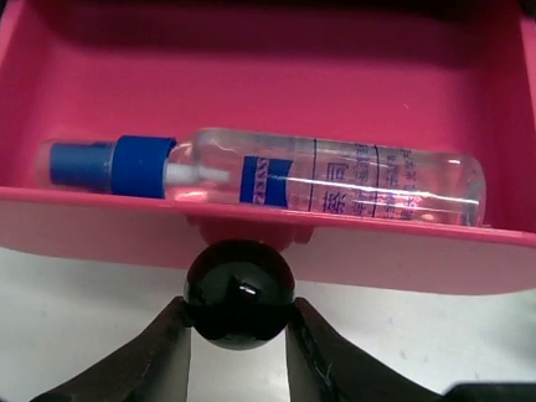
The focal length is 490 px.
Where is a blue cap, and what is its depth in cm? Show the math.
Pixel: (139, 158)
Endpoints: (112, 164), (164, 168)
Size in pixels = √((164 - 112)² + (168 - 164)²) = 52 px
Real size ≈ 1.6 cm
Distance = focal length · real size / size in pixels = 490 · 1.6 / 52 = 15.1 cm
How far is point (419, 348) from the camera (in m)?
0.28
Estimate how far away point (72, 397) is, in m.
0.08
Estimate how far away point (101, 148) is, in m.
0.15
